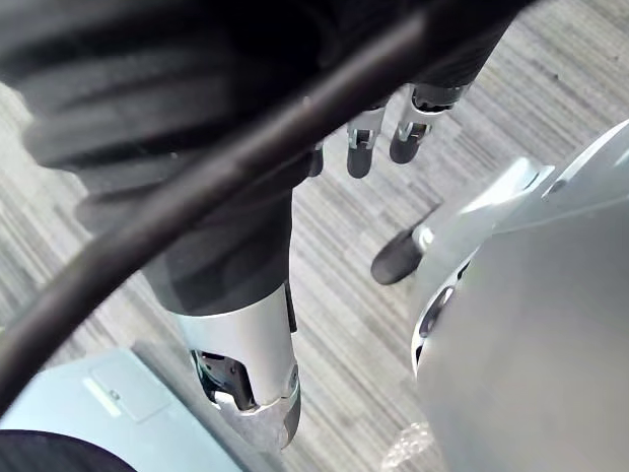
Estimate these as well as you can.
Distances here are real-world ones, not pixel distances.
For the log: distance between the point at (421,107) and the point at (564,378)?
About 118 millimeters.
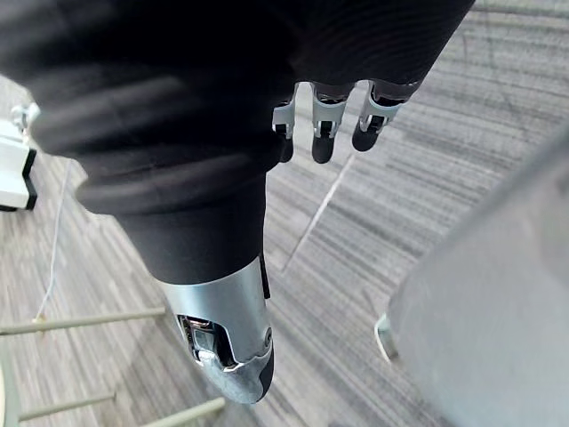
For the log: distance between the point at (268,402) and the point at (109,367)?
About 770 millimeters.
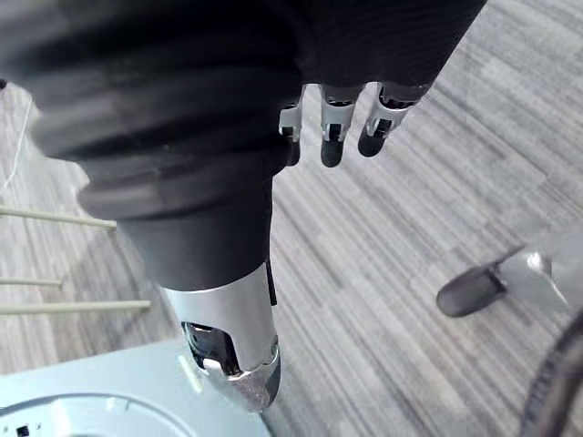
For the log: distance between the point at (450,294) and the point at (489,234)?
About 132 millimeters.
